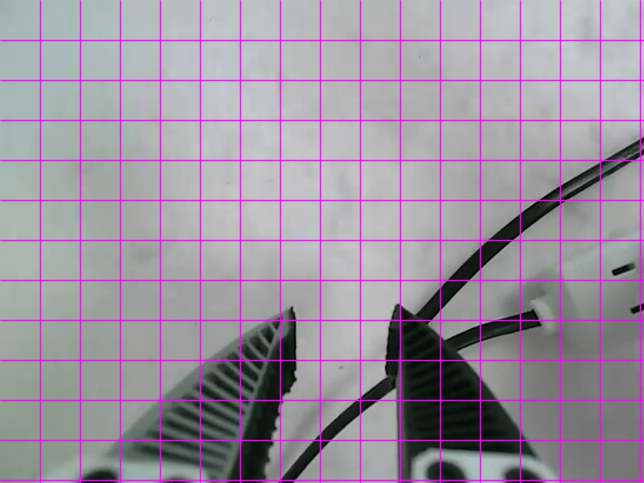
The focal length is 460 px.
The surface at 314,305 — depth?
6.0 inches.

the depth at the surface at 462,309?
5.7 inches.

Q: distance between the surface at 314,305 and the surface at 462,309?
1.9 inches.

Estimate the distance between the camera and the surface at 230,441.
3.4 inches.

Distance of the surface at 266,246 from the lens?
6.1 inches.

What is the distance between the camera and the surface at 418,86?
5.9 inches.

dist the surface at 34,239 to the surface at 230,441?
4.9 inches.

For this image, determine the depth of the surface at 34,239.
6.6 inches.

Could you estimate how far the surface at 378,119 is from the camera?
6.0 inches.

